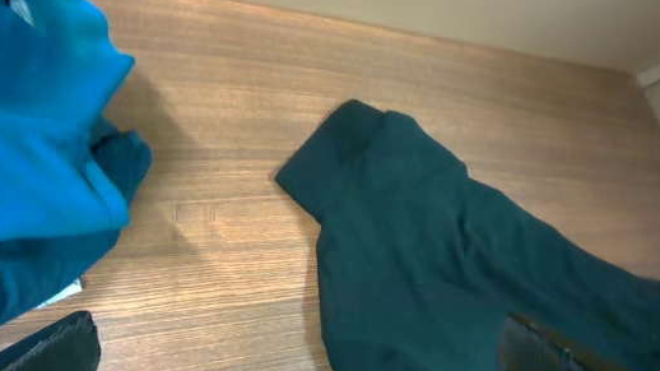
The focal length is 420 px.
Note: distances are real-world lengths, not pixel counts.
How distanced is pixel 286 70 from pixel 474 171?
0.960ft

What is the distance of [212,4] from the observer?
0.51 metres

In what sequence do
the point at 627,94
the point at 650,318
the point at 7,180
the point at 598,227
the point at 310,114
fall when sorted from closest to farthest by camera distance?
1. the point at 7,180
2. the point at 310,114
3. the point at 650,318
4. the point at 598,227
5. the point at 627,94

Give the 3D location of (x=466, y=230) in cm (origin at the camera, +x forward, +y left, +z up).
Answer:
(51.0, -16.4, -5.4)

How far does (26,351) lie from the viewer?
0.225 ft

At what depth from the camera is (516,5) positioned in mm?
634

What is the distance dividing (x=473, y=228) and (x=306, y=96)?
0.855 feet

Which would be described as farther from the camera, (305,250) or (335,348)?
(305,250)

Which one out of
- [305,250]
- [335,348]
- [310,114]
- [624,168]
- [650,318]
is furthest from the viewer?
[624,168]

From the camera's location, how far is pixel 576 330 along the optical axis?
0.54 metres

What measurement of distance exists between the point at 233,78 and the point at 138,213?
0.643ft

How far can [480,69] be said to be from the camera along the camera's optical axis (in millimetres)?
691

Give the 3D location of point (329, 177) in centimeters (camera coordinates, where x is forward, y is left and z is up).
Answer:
(47.2, 0.2, 0.9)

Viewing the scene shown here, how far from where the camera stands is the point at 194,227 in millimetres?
392

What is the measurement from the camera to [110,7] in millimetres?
447

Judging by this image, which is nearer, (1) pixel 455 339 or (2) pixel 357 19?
(1) pixel 455 339

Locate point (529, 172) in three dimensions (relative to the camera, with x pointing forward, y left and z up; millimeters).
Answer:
(639, -297, 19)

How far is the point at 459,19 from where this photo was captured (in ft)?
2.12

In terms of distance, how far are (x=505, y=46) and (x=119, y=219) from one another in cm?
70.2

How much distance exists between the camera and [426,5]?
604 millimetres

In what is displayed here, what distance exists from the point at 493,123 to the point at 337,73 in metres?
0.26

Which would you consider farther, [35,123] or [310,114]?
[310,114]

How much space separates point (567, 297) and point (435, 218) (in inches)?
8.72
